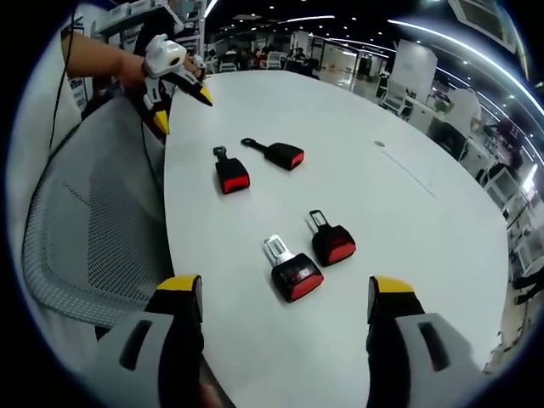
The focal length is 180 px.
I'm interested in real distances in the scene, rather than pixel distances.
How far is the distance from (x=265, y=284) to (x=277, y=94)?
33.22 inches

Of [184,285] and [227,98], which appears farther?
[227,98]

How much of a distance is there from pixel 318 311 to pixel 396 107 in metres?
3.217

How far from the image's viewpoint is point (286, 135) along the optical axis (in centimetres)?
48.4

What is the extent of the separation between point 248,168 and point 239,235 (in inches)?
6.34

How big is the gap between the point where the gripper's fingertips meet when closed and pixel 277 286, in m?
0.087

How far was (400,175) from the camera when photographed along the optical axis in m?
0.428

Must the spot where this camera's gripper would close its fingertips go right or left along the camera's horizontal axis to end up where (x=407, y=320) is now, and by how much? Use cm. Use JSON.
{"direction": "right", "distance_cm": 4.8}

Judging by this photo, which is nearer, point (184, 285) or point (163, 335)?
point (163, 335)

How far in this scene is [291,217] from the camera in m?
0.286

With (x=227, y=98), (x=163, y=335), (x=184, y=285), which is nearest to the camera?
(x=163, y=335)

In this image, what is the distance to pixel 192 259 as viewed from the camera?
0.711 ft

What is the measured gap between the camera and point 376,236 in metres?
0.271

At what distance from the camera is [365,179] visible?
38.2cm

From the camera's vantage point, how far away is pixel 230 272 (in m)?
0.213

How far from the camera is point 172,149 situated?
401mm

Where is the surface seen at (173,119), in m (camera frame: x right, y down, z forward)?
(-0.382, -0.311, 0.536)

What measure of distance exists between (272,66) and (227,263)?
14.482ft

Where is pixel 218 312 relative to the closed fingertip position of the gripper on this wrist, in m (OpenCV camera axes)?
(-0.072, 0.065, 0.049)

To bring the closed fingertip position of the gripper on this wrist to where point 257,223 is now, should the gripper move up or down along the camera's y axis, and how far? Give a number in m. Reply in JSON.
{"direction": "up", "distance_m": 0.031}

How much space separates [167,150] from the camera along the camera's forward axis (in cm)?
39.4

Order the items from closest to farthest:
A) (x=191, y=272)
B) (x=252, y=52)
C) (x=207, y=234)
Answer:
1. (x=191, y=272)
2. (x=207, y=234)
3. (x=252, y=52)

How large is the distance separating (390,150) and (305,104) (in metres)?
0.411

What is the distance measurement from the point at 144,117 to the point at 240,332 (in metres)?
0.396

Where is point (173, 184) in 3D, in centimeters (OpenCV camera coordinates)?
(-20.2, -3.7, 31.2)

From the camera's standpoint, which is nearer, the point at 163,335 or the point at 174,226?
the point at 163,335

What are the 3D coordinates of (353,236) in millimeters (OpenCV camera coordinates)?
(122, 53, 269)
